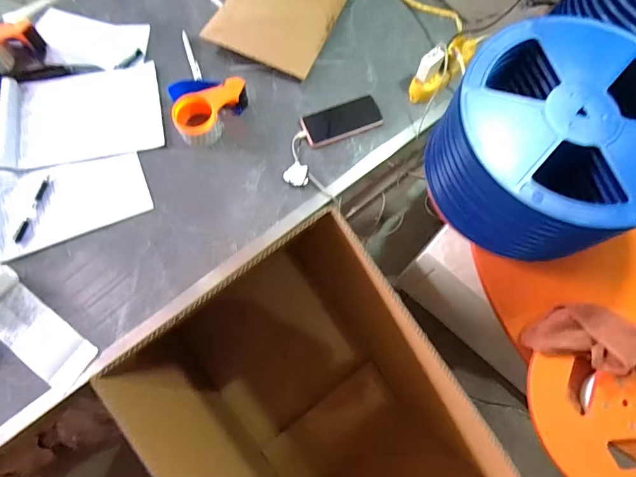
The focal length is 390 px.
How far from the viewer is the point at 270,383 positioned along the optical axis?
3.217 feet

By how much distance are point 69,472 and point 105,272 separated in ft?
2.162

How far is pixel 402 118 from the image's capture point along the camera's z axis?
2.613 feet

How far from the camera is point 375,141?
78.4cm

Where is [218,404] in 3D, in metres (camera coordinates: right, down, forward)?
(-0.240, 0.401, 0.938)

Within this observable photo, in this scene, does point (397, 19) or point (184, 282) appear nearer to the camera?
point (184, 282)

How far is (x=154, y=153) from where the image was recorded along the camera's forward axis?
75.7 cm

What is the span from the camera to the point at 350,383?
1.003m

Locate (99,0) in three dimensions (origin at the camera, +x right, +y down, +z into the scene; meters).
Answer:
(-0.461, -0.501, 0.821)

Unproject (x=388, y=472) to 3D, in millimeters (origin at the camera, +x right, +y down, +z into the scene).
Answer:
(168, 552, 919)

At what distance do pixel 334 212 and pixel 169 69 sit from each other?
0.517 m

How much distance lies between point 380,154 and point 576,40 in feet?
1.148

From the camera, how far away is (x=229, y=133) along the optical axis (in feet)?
2.570

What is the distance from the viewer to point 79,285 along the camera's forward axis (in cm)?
67.7

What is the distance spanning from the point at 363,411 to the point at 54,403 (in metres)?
0.673

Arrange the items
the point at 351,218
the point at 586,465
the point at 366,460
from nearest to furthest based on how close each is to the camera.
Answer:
the point at 586,465
the point at 366,460
the point at 351,218

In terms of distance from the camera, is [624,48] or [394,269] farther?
[394,269]

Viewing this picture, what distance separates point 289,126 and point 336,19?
10.71 inches

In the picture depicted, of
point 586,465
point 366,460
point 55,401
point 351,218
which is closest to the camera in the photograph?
point 586,465

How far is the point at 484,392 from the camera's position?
3.507 feet

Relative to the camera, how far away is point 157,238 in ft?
2.347

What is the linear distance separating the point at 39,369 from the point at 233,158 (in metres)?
0.488

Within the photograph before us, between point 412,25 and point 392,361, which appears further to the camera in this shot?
point 392,361
